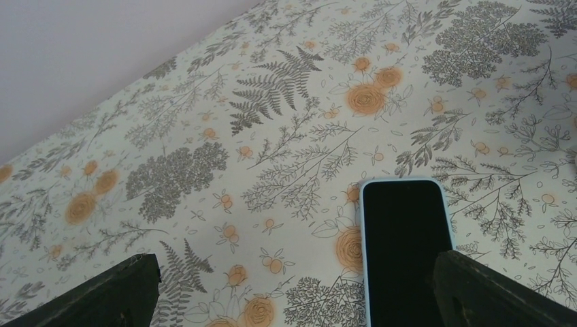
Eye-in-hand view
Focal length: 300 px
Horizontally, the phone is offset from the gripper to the right.
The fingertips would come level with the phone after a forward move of 14.1 centimetres.
